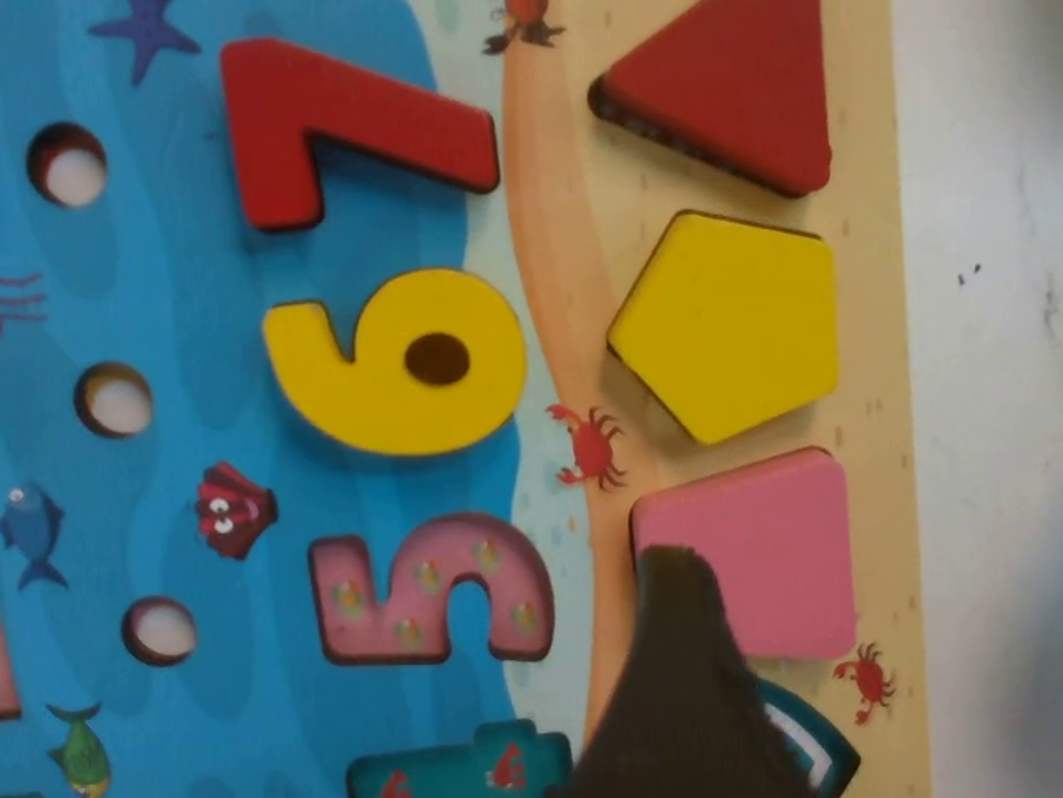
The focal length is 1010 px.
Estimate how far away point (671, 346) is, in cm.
15.4
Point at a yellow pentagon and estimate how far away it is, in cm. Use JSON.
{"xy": [729, 321], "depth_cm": 15.3}
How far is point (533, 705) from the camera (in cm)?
17.2
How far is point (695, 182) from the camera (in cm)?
15.6
